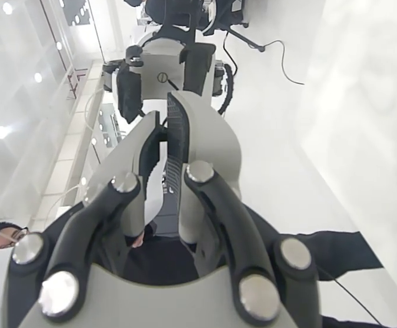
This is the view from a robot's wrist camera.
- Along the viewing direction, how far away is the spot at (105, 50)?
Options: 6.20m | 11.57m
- 6.20m
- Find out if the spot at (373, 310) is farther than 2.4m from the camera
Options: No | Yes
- No
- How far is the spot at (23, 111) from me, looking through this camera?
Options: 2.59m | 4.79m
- 4.79m
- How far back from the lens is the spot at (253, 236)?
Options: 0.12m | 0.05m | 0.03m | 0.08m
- 0.08m
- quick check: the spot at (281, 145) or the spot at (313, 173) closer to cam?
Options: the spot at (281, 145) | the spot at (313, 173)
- the spot at (313, 173)
